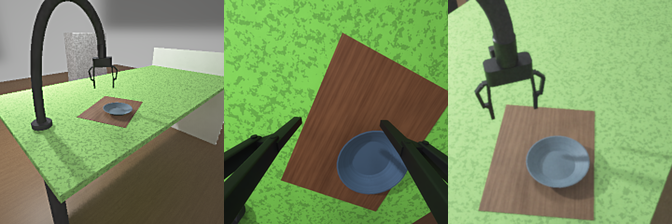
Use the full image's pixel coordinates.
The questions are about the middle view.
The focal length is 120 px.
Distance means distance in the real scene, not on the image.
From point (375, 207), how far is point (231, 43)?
479 mm

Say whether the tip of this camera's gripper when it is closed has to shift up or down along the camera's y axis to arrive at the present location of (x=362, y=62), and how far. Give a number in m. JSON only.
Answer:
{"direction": "up", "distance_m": 0.105}

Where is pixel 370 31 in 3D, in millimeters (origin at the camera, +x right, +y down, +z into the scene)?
(63, -144, 208)

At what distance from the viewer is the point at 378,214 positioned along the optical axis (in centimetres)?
31.2

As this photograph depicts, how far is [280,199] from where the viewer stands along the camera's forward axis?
0.301 m

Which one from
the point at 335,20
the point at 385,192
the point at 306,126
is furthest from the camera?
the point at 385,192

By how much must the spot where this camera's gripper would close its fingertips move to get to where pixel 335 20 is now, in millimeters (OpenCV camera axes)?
(-7, -172, 57)

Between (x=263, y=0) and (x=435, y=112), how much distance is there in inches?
15.03

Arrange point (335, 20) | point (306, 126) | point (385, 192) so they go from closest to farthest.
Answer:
point (335, 20) → point (306, 126) → point (385, 192)

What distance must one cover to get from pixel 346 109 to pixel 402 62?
14.1cm

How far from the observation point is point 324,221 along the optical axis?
318 millimetres

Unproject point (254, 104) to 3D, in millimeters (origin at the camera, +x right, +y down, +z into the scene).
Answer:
(-161, -15, 243)

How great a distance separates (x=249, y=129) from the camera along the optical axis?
0.840 feet

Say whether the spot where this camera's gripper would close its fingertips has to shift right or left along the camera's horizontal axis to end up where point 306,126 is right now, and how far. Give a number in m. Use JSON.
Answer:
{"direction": "left", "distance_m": 0.069}

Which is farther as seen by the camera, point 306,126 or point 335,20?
point 306,126

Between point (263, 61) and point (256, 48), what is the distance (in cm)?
2.3

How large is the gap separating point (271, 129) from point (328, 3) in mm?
258

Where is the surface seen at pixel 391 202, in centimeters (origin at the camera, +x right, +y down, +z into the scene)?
(14.7, 23.8, 30.2)

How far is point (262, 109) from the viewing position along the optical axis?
0.804ft

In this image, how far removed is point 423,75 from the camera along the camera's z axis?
224 millimetres

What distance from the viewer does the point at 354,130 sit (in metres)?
0.252

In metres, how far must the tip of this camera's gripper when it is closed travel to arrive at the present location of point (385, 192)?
0.268

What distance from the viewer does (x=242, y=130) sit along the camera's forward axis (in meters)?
0.256

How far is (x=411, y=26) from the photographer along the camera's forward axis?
204 millimetres

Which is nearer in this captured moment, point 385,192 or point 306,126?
point 306,126

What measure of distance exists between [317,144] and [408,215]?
32.6 centimetres
